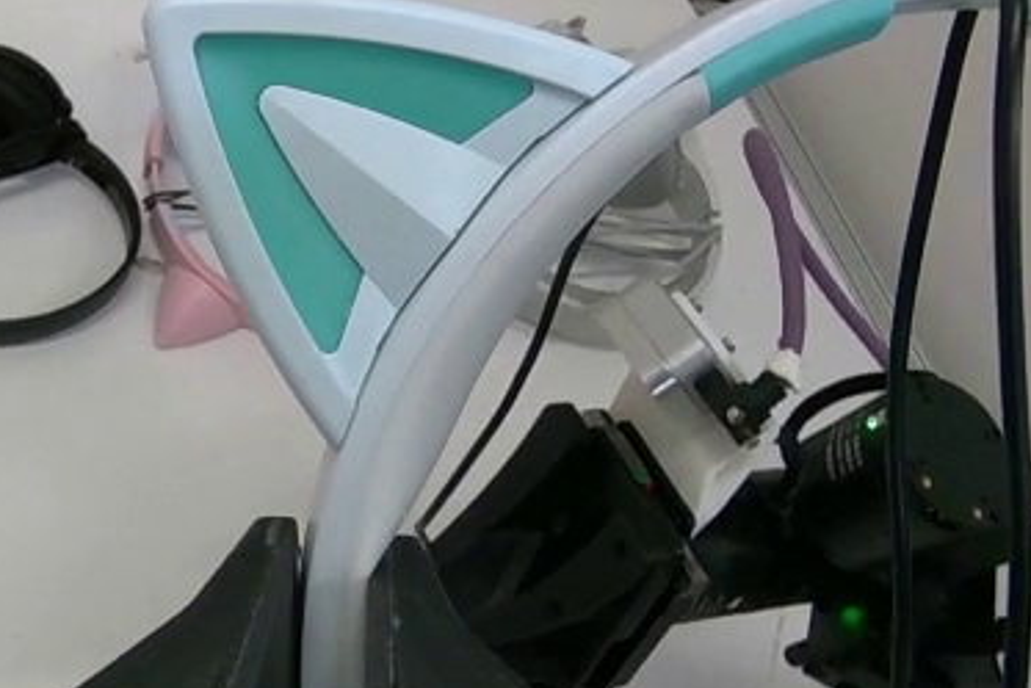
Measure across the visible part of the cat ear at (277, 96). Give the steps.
Real size: about 3.9 cm
Edges: (156, 3), (458, 236)
Size in pixels = sqrt((458 - 156)^2 + (236 - 3)^2) = 381 px
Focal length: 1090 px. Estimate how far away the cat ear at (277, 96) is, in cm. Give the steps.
Distance = focal length * real size / size in pixels = 1090 * 3.9 / 381 = 11.2 cm
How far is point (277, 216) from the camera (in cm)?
11.4
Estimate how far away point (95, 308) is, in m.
0.608
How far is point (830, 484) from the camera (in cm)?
37.4
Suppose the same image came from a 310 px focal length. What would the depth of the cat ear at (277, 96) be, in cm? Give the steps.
Distance = focal length * real size / size in pixels = 310 * 3.9 / 381 = 3.2 cm
